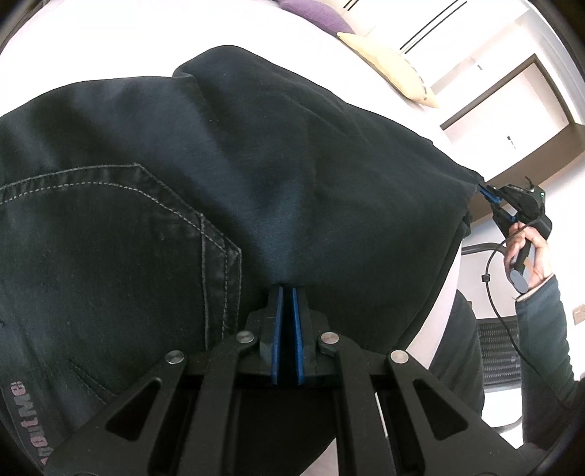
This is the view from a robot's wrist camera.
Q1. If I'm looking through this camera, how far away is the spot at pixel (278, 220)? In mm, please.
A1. 131 mm.

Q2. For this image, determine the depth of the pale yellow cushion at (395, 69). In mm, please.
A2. 598 mm.

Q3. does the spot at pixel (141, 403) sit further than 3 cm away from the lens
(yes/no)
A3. Yes.

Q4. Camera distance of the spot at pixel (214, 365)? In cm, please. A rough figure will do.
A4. 6 cm.

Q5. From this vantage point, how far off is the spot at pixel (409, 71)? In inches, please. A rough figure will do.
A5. 24 in.

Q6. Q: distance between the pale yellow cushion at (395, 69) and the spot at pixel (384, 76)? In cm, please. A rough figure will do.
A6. 6 cm.

